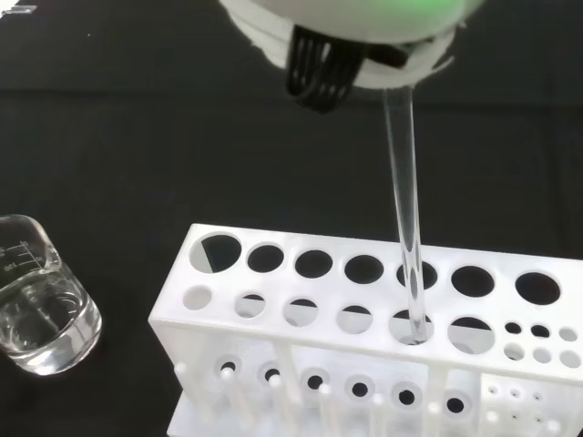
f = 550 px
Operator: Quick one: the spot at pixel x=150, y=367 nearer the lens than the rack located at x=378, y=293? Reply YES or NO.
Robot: NO
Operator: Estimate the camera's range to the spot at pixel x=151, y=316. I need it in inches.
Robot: 12.1
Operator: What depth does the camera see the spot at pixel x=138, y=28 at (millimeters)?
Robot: 713
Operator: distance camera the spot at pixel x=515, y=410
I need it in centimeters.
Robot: 31.9
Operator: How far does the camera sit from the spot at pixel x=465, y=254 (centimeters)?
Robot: 31.0
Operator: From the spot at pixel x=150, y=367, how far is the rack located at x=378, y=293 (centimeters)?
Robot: 17.8
